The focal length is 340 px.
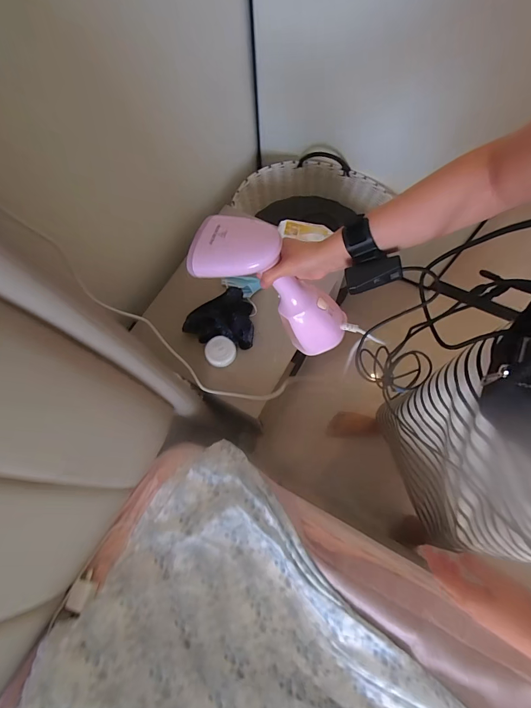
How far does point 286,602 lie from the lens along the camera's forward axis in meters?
0.574

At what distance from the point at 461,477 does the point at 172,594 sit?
0.558m

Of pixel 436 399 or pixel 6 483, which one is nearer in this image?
pixel 6 483

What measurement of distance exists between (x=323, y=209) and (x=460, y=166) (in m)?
0.925

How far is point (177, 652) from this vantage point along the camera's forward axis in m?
0.528

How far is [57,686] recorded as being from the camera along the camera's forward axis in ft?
1.567

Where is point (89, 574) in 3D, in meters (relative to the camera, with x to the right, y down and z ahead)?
(-0.314, 0.392, 0.597)

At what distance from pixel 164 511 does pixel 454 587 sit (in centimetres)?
47.1

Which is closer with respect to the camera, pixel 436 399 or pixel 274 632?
pixel 274 632

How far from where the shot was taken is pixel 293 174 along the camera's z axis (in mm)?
1122

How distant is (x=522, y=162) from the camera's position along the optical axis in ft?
0.988

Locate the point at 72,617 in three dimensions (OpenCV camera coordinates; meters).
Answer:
(-0.326, 0.443, 0.565)

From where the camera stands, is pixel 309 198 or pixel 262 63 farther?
pixel 309 198

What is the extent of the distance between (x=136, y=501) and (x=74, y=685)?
0.834 ft

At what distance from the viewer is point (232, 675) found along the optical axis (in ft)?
1.742

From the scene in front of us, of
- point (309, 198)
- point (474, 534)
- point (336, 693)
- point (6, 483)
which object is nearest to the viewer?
point (6, 483)

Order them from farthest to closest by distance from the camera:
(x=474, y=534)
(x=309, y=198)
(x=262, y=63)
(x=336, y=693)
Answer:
(x=309, y=198) → (x=262, y=63) → (x=474, y=534) → (x=336, y=693)

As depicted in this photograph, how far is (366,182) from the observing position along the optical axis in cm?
107.2

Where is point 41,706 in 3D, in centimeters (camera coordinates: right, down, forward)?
(-31.0, 48.7, 46.2)

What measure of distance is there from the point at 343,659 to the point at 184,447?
45.5cm

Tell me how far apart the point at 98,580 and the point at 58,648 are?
101 mm

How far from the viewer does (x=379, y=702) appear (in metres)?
0.519

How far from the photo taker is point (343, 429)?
3.837 feet
